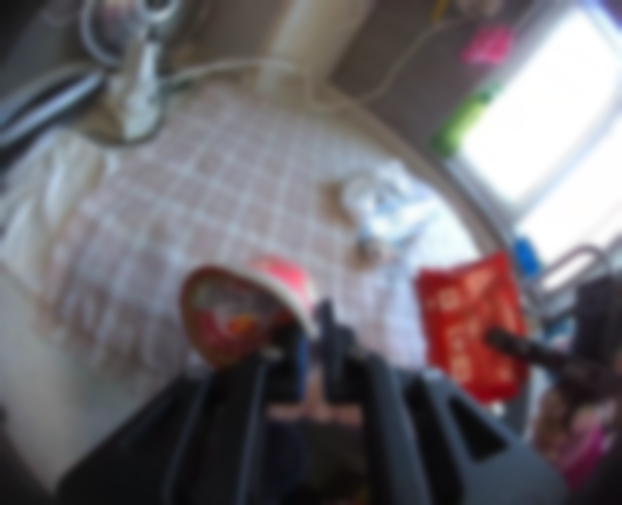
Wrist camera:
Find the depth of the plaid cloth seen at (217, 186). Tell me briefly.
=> 23.8 cm from the camera.
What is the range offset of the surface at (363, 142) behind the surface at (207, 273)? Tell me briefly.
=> Around 42.9 cm deeper.
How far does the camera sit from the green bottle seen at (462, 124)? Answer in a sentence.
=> The green bottle seen at (462, 124) sits about 49.8 cm away.
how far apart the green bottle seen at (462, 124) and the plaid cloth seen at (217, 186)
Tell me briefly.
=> Roughly 63.2 cm.
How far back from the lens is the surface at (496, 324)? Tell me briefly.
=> Approximately 16.0 cm.
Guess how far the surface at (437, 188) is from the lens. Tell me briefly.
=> About 57.4 cm.
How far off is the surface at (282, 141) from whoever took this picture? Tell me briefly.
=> 34.4 cm from the camera.
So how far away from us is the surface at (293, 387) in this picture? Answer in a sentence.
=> I'd estimate 6.6 cm.
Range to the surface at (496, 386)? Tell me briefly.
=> About 13.9 cm.
